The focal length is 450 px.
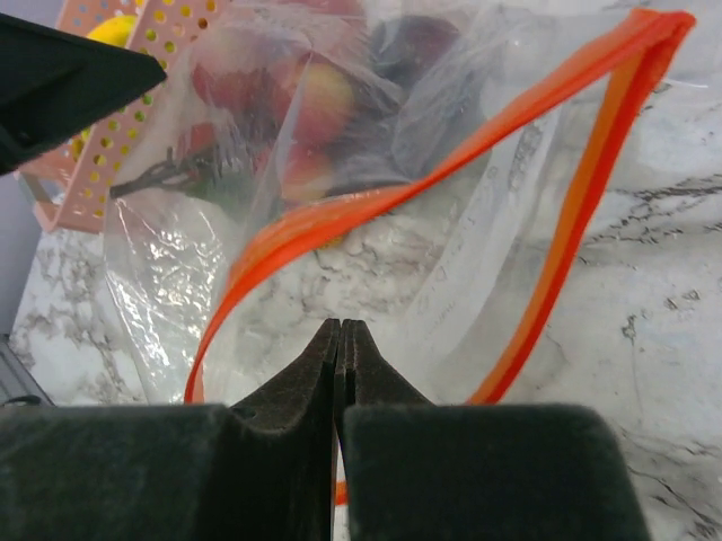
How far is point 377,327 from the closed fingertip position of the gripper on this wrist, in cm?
10.1

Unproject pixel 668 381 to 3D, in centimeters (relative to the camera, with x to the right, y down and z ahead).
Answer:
(11.5, 4.1, 16.5)

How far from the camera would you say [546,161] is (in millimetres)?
209

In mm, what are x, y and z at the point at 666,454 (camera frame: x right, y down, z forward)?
(112, 67, 161)

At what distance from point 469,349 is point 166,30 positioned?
0.32 metres

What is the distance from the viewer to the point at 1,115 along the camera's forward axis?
197 millimetres

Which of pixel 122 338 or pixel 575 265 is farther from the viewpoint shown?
pixel 122 338

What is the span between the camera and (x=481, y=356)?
8.27 inches

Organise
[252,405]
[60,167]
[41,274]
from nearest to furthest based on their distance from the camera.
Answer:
[252,405]
[60,167]
[41,274]

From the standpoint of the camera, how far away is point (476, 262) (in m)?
0.22

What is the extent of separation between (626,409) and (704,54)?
14.7 centimetres

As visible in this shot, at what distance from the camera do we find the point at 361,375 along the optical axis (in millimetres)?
94

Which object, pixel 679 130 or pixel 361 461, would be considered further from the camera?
pixel 679 130

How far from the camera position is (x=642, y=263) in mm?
178

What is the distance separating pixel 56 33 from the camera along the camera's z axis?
0.663 feet

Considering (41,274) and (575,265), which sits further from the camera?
(41,274)

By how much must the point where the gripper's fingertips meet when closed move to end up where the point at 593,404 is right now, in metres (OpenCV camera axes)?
(0.100, 0.035, 0.029)

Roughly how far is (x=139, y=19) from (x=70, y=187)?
13.5 centimetres

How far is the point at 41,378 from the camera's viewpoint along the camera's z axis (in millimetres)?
518

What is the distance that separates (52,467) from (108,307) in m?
0.48

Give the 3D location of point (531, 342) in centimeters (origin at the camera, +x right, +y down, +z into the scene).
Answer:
(7.5, 3.1, 19.6)

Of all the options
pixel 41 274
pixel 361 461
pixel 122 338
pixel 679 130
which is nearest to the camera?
pixel 361 461

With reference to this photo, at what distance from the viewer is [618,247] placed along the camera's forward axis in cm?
18.4

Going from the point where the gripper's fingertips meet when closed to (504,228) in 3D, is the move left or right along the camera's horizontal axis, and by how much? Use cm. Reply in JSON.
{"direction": "right", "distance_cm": 7.5}

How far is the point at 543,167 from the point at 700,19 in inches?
3.21

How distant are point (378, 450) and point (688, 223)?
19.0 centimetres

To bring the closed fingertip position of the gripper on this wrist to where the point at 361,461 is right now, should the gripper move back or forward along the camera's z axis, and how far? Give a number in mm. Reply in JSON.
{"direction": "back", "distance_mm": 117}
